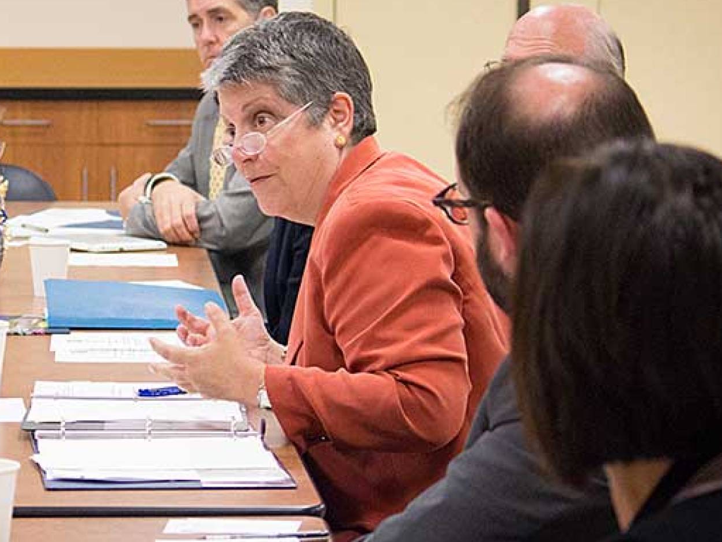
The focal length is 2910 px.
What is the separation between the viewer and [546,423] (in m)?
1.98

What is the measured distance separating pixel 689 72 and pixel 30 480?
7.38 m

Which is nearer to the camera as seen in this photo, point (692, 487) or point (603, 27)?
point (692, 487)

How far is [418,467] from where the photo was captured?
381 centimetres

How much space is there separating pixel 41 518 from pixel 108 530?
0.36ft

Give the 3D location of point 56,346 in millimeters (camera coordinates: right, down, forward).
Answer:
(-510, 127, 4859)

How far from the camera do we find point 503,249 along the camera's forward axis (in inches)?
109

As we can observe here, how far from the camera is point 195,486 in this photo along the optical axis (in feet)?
10.7

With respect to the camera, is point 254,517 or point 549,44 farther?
point 549,44

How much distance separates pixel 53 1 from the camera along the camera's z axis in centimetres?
1430

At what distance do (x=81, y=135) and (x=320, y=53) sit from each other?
9692 mm

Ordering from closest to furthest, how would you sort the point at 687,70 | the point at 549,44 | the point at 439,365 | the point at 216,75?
the point at 439,365, the point at 216,75, the point at 549,44, the point at 687,70

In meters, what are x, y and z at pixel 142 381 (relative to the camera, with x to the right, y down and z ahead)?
(-0.33, 0.17, 4.34)

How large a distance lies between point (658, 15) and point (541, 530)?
7928 mm

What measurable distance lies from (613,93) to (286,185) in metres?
1.56

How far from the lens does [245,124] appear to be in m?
4.33

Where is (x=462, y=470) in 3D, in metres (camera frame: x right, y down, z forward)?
(0.09, 0.18, 2.66)

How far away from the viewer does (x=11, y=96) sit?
1382 cm

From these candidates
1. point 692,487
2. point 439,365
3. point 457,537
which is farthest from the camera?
point 439,365

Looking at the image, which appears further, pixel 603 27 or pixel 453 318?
pixel 603 27

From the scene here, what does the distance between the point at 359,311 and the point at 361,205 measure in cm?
16

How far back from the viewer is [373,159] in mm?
4269

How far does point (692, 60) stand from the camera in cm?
1042
